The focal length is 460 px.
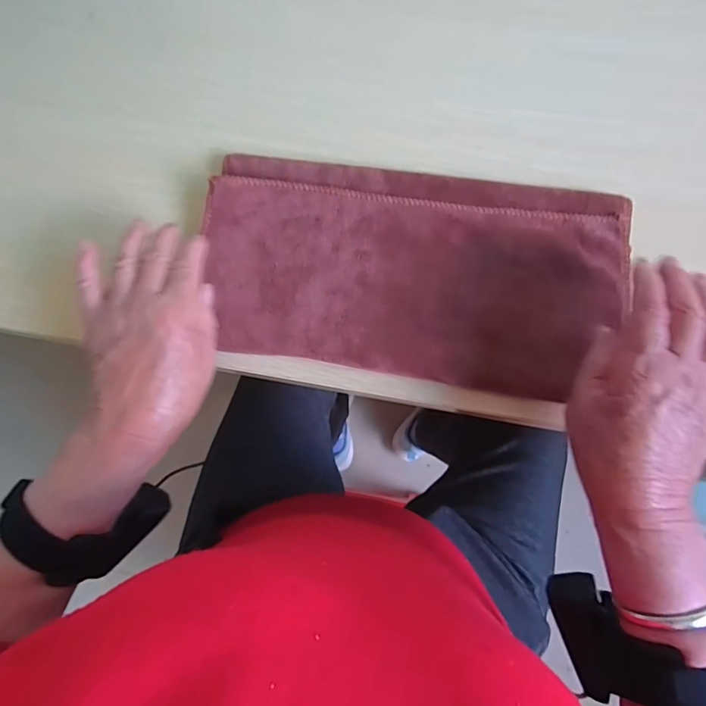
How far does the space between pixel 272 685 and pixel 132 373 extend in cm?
18.8

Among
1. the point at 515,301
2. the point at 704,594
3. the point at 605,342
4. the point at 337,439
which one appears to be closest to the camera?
the point at 704,594

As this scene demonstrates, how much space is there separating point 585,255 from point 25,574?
0.429 m

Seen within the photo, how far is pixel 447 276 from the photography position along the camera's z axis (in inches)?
13.57

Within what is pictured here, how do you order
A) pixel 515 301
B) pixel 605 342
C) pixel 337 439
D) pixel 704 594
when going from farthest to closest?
pixel 337 439 > pixel 515 301 > pixel 605 342 > pixel 704 594

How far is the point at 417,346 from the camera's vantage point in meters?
0.338

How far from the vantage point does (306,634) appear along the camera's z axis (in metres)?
0.187

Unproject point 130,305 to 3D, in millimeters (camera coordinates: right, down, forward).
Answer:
(-138, -29, 287)

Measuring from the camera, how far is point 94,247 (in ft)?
1.036

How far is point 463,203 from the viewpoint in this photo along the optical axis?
37.1 cm

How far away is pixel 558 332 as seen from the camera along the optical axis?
0.321 metres

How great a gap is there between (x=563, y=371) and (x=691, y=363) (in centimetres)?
7.0

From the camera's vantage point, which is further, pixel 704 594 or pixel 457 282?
pixel 457 282

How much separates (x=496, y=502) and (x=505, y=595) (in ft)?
0.310

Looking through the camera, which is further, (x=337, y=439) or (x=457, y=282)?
(x=337, y=439)

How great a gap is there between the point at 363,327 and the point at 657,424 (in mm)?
190

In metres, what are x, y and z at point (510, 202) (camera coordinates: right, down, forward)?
(0.125, -0.119, 0.367)

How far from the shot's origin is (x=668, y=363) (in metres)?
0.255

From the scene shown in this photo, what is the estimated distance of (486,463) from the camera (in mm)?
575

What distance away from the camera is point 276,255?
36.5 cm

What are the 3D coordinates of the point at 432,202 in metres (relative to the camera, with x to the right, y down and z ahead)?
(0.063, -0.119, 0.365)

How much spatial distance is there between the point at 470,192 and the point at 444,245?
0.055 meters

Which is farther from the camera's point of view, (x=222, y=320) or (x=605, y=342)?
(x=222, y=320)
